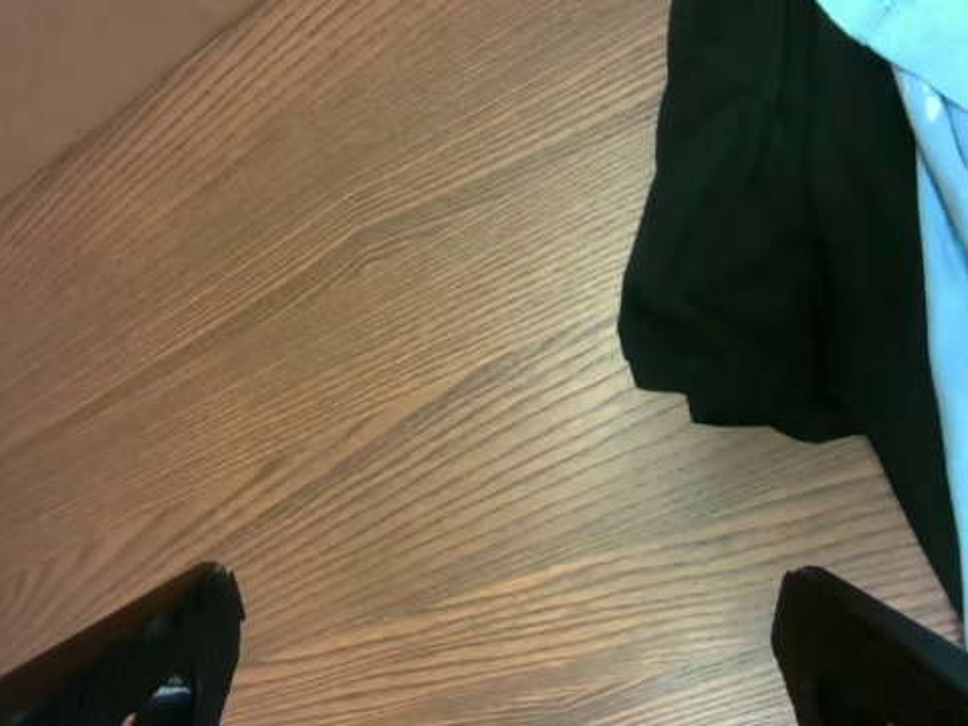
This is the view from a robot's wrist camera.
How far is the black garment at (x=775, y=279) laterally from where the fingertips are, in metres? 0.122 metres right, approximately.
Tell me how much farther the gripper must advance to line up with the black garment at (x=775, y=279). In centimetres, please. About 21.7 centimetres along the axis.
